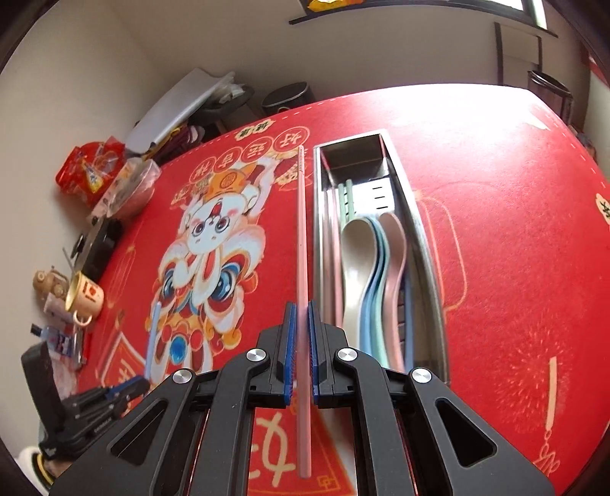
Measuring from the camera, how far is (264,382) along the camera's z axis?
0.067 metres

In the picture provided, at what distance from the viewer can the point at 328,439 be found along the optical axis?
0.497ft

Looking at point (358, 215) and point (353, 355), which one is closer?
point (353, 355)

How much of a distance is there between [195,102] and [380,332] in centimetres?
105.1

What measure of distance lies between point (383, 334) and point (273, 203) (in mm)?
223

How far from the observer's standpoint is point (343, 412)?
0.161m

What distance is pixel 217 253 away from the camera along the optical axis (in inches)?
12.22

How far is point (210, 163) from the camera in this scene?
474mm

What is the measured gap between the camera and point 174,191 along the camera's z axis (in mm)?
479

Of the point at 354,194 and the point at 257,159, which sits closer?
the point at 354,194

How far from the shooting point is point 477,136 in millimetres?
242

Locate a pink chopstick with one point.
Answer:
[302,229]

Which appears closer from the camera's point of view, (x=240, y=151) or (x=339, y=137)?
(x=339, y=137)

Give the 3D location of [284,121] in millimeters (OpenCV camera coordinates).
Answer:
(-34, -280, 444)

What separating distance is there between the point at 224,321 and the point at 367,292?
0.162 meters

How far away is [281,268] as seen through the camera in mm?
258

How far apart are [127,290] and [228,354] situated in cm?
30.4

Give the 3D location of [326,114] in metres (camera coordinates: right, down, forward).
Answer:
(0.051, -0.270, 0.399)
